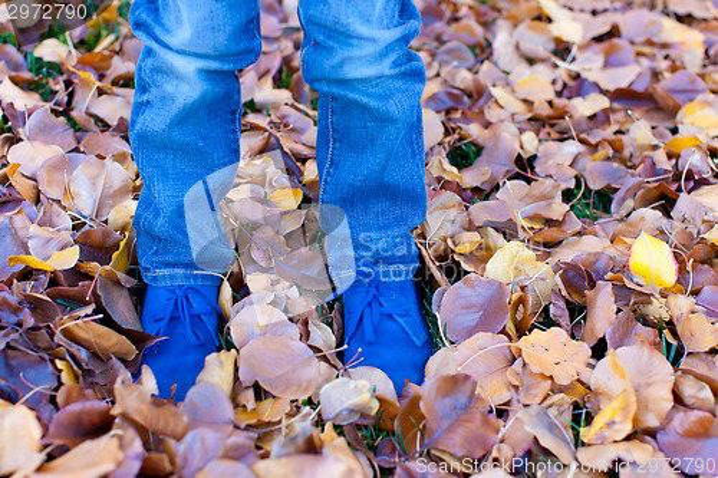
From the lens, the jeans cuff at (181,277) is about 95cm away.
Seen from the camera, the blue shoe at (387,327) lies at a depth of 94cm.
The z-distance from the camera to the brown leaf at (478,363) is 88cm.
The depth at the fallen leaf at (457,416) is 82cm.
The yellow leaf at (52,261) is at a depth of 91cm.
